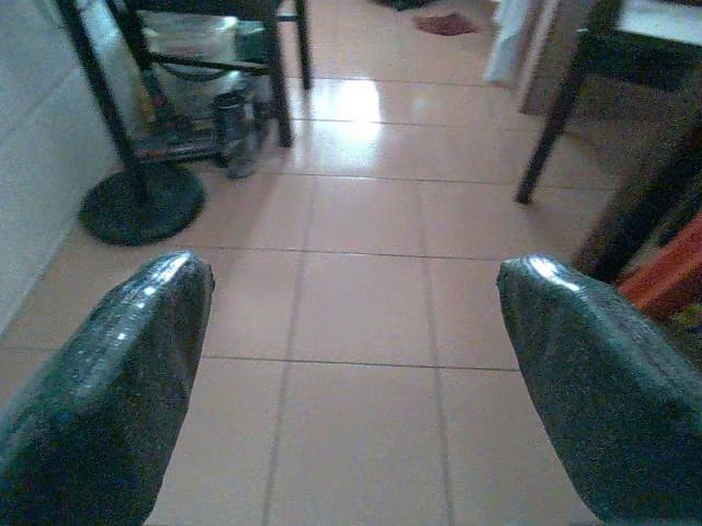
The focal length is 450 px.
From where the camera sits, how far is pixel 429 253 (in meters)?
1.058

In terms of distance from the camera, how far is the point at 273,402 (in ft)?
2.691

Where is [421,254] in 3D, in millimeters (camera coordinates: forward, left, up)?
(1055, -169, 5)

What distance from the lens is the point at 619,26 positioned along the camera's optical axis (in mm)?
905

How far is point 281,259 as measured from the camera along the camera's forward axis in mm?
1038

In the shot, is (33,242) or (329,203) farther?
(329,203)

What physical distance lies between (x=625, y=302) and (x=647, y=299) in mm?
685

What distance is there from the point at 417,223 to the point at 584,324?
1.070 m

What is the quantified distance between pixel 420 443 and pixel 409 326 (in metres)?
0.235

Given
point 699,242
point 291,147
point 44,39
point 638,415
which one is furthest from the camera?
point 291,147

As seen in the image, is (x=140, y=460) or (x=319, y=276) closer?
(x=140, y=460)

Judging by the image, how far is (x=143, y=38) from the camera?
1.113 m

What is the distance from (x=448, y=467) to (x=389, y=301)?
34.4 centimetres

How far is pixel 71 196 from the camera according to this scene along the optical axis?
105.4 centimetres

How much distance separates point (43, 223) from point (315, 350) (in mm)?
659

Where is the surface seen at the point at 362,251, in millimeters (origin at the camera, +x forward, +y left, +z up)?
(1059, -29, 13)

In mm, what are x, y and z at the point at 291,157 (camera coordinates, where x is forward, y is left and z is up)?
(1313, 174, 294)

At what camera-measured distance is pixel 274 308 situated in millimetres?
950

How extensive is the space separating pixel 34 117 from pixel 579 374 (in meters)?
1.139

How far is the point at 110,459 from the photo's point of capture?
0.061 meters

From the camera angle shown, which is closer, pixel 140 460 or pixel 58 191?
pixel 140 460

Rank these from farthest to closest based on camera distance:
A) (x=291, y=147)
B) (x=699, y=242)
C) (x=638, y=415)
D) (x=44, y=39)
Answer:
(x=291, y=147)
(x=44, y=39)
(x=699, y=242)
(x=638, y=415)

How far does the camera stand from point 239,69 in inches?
46.54
